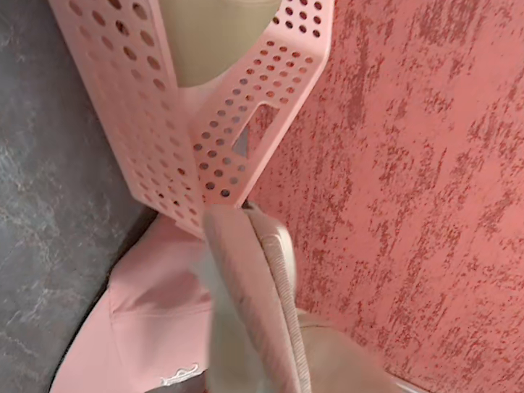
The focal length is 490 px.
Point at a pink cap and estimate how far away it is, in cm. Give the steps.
Location: (138, 347)
Opposite edges: (84, 321), (186, 378)
Span in pixels = √((186 − 84)² + (378 − 321)²) = 117 px
Real span ≈ 10.8 cm
Distance = focal length × real span ÷ span in pixels = 490 × 10.8 ÷ 117 = 45.2 cm
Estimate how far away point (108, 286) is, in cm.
42.5
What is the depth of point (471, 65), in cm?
47.6
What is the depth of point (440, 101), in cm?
51.5
